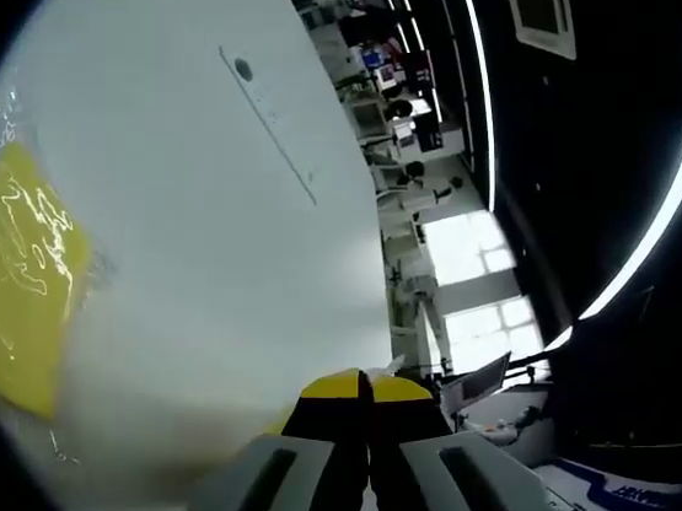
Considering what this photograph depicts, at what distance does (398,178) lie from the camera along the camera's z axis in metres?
2.923

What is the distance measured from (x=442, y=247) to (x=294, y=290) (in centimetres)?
534.1

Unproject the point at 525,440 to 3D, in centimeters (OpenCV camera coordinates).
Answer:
(282.8, 302.5, 255.4)

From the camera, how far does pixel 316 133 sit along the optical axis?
51.1cm

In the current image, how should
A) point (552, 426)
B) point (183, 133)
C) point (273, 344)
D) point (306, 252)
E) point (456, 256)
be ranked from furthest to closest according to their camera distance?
point (456, 256) → point (552, 426) → point (306, 252) → point (273, 344) → point (183, 133)

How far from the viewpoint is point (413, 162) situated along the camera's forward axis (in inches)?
110.44

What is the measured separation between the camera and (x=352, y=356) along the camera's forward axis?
0.418m

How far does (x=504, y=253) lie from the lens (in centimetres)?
462.6

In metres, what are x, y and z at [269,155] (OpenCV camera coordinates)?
(-0.096, -0.131, 0.317)

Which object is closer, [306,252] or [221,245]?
[221,245]

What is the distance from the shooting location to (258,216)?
0.271m

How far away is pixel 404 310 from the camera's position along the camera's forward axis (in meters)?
4.450

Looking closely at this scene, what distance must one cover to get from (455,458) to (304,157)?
0.444m

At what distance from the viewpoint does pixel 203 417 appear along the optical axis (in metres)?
0.138

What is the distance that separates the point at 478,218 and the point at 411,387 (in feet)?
19.760

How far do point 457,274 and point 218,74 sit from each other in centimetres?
523.8

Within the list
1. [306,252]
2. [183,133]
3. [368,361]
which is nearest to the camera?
[183,133]

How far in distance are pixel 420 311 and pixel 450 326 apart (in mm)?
2769

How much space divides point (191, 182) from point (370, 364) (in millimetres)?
456

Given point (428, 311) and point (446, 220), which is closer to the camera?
point (428, 311)

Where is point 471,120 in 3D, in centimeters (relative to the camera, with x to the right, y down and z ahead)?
(283.1, -300.0, 468.7)

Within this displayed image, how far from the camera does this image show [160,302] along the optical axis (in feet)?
0.456

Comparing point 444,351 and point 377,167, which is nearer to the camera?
point 377,167
